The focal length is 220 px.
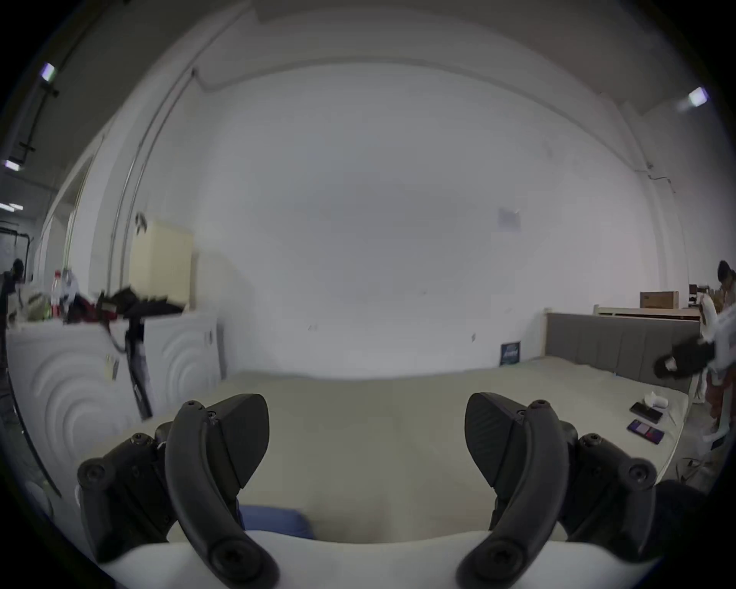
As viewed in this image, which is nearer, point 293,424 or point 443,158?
point 293,424

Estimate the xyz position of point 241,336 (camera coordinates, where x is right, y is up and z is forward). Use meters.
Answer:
(-0.827, -0.270, 1.249)

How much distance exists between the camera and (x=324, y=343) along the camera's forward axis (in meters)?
1.245

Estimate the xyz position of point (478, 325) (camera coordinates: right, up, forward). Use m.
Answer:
(0.694, -0.191, 1.252)

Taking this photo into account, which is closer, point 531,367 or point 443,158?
point 531,367

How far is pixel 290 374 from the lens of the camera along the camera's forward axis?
4.055ft

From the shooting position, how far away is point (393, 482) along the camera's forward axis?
0.391 m

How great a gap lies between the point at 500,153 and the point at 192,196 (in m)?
2.547

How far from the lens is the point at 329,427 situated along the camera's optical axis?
0.662 meters

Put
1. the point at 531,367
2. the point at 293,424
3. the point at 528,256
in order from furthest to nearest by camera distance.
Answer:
the point at 528,256 → the point at 531,367 → the point at 293,424

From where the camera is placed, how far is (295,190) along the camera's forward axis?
4.221 ft

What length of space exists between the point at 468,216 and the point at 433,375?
1042 millimetres

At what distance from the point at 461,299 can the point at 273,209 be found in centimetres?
133.2

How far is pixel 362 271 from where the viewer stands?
1.266 metres

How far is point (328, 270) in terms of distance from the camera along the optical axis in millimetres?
1266

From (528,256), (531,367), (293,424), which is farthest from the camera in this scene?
(528,256)

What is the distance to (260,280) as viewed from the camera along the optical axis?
1265 millimetres

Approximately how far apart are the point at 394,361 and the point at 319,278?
0.665m

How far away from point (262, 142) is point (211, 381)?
171.6 centimetres

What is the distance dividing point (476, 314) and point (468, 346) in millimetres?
210

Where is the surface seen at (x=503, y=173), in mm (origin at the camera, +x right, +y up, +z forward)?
(1037, 936, 1299)

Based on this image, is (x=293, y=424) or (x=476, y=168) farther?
(x=476, y=168)

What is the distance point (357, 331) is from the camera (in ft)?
4.097
